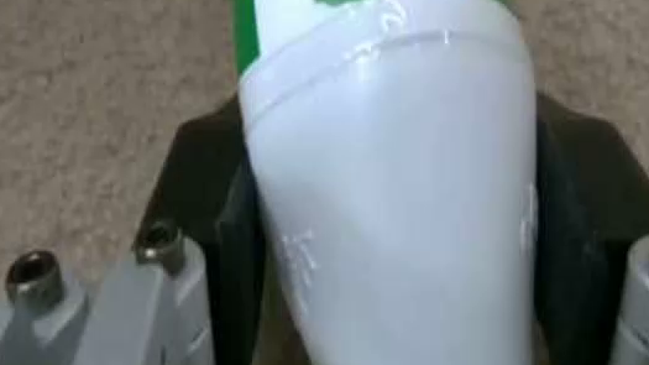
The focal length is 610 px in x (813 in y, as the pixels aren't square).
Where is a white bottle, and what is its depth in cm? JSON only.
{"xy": [388, 81], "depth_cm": 9.0}
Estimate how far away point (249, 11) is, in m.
0.10
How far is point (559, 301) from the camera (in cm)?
9.5
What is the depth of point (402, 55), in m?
0.09
